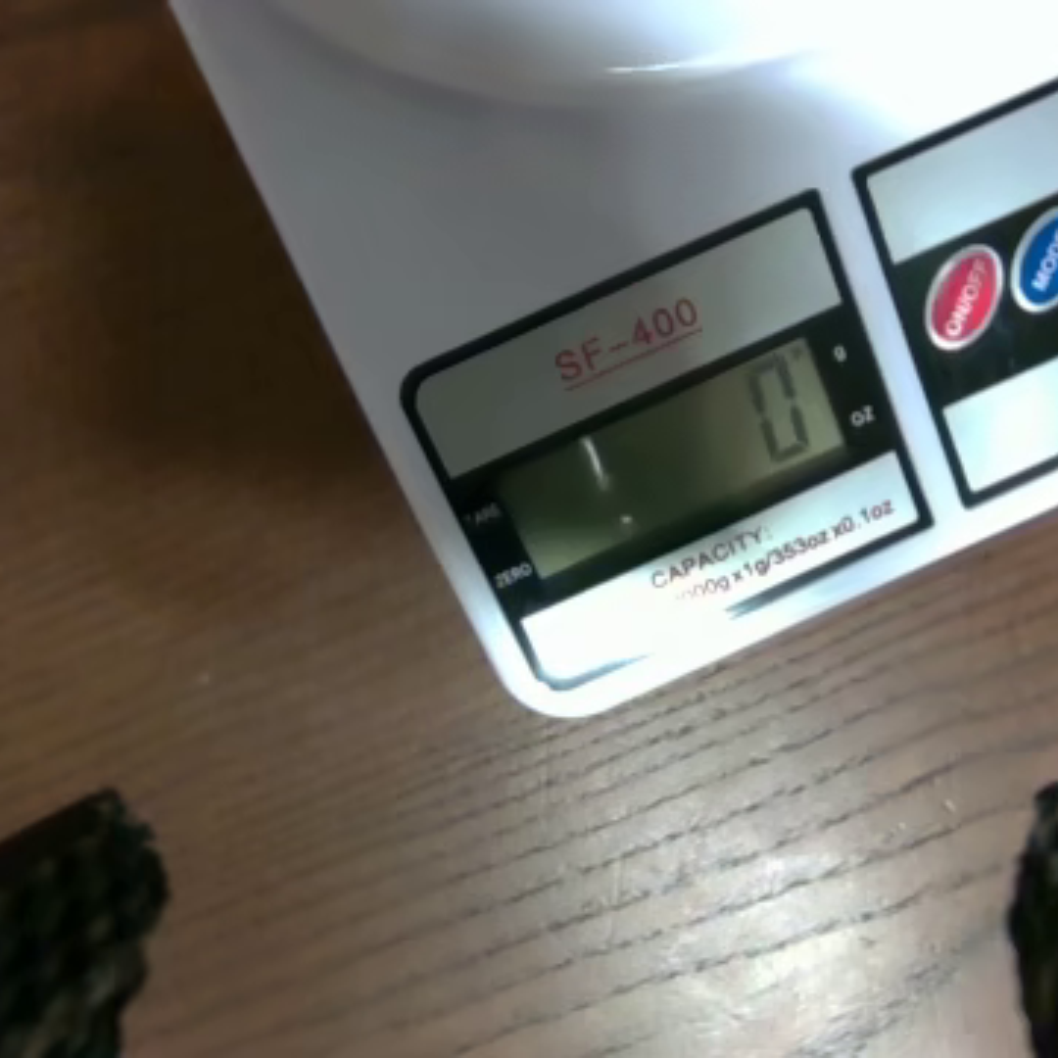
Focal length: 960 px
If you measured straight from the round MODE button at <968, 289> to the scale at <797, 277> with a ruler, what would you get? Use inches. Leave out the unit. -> 1.1
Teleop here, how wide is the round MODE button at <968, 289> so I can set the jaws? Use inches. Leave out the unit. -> 0.5
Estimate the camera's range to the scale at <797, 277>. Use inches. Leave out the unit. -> 5.6
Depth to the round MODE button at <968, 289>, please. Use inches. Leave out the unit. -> 5.7
